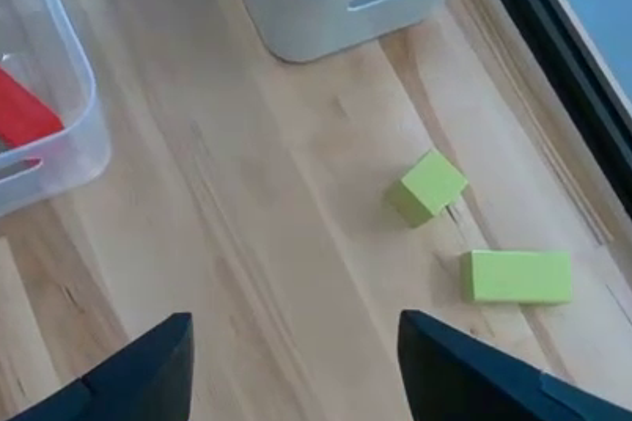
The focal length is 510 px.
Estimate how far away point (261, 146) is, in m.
0.322
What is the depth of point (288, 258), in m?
0.308
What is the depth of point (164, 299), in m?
0.298
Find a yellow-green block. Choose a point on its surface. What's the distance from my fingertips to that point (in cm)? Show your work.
Where the fingertips would meet: pixel (302, 332), depth ≈ 10.9 cm
Yellow-green block: pixel (524, 277), depth ≈ 29.8 cm
Ahead = object depth − fingertip depth = 29.8 − 10.9 = 18.9 cm
Right of the fingertips ≈ 14.9 cm
Down from the fingertips ≈ 0.0 cm
Distance = √(ahead² + right² + down²) = √(18.9² + 14.9² + 0.0²) = 24.1 cm
